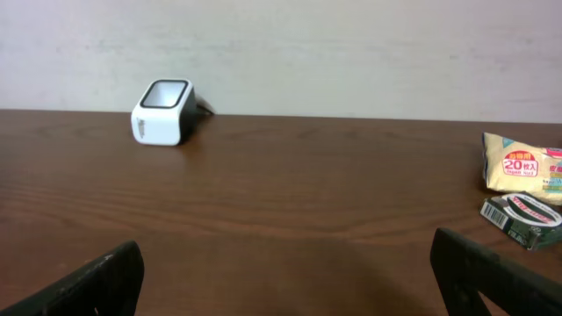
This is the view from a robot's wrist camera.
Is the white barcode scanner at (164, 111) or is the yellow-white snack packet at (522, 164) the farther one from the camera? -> The white barcode scanner is further.
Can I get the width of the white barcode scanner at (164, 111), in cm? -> It's about 11.5 cm across.
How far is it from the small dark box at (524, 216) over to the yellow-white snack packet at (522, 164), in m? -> Roughly 0.089 m in a straight line.
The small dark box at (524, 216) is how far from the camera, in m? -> Roughly 0.316 m from the viewpoint.
